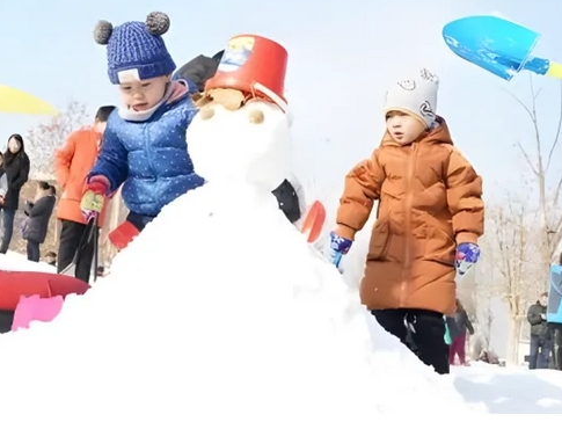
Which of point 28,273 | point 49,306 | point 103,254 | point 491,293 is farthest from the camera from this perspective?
point 491,293

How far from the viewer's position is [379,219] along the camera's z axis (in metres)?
3.54

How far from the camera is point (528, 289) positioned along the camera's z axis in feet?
65.2

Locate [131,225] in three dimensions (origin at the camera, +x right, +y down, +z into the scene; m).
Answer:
(-0.69, 0.07, 3.65)

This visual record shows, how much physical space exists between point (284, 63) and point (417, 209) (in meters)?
1.10

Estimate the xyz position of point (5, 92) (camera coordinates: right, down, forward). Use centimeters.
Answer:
(-101, -44, 291)

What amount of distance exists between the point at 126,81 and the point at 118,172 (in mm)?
441

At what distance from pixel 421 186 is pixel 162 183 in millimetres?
1160

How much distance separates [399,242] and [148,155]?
1.19m

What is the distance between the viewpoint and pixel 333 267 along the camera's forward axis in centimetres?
206

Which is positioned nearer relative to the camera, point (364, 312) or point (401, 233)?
point (364, 312)

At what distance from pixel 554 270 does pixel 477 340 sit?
43.2 feet

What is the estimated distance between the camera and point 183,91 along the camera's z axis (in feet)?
12.1

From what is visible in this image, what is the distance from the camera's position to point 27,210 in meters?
12.3

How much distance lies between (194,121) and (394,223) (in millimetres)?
1311

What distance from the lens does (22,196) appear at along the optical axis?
23286mm

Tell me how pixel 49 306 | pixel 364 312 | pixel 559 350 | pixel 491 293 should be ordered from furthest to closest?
pixel 491 293, pixel 559 350, pixel 49 306, pixel 364 312

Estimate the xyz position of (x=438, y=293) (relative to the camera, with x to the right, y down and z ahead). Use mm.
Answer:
(674, 355, 3308)

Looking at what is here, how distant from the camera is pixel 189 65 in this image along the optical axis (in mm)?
5192

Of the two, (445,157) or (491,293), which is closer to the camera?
(445,157)

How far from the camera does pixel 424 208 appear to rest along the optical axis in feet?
11.2

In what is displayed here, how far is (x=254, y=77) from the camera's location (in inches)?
96.8

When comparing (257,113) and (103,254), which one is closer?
(257,113)
